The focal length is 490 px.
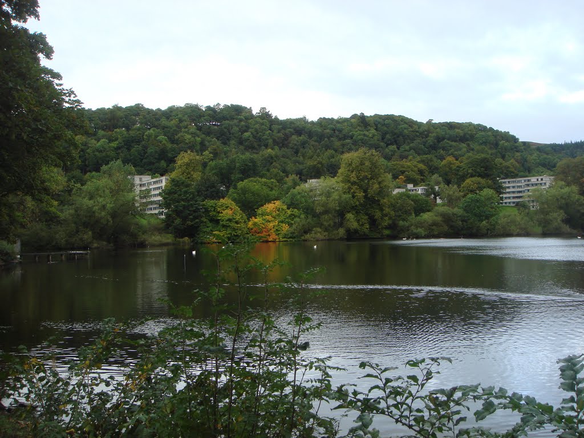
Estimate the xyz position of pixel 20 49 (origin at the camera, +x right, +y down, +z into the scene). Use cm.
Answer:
(-665, -414, 1198)

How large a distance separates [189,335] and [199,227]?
6969 cm

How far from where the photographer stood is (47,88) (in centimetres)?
1272

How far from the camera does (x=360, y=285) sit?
929 inches

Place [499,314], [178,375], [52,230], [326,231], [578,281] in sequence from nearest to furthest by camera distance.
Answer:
1. [178,375]
2. [499,314]
3. [578,281]
4. [52,230]
5. [326,231]

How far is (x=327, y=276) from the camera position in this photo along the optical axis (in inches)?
1077

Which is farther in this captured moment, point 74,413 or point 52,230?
point 52,230

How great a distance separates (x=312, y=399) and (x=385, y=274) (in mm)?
24294

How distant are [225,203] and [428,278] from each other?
2103 inches

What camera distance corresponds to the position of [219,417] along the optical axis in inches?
169

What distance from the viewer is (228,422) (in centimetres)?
424

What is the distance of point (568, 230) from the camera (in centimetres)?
7756

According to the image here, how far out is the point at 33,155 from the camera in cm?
1180

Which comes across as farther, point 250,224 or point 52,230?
point 250,224

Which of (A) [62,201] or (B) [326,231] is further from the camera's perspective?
(B) [326,231]

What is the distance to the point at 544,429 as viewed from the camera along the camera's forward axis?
23.6ft

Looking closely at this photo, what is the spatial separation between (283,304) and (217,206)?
5890 cm

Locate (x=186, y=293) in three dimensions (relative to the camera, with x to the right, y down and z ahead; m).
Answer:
(-4.62, 3.25, 21.38)

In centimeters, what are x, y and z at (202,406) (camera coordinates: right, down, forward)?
(-85, 177, 463)

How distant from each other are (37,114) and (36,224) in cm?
4630

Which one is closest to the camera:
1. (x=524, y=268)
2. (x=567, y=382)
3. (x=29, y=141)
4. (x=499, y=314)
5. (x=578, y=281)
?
(x=567, y=382)

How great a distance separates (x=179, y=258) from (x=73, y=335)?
29.3 meters

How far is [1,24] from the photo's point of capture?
34.3 ft
